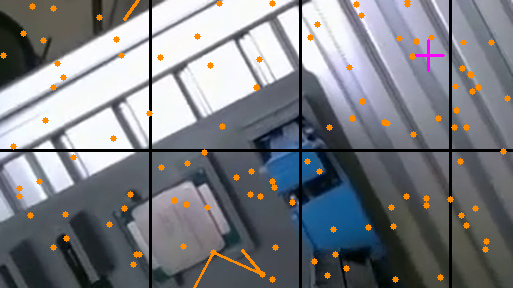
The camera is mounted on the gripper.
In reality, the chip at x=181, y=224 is 2.0 inches wide.
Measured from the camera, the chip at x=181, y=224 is 13.1 inches away.
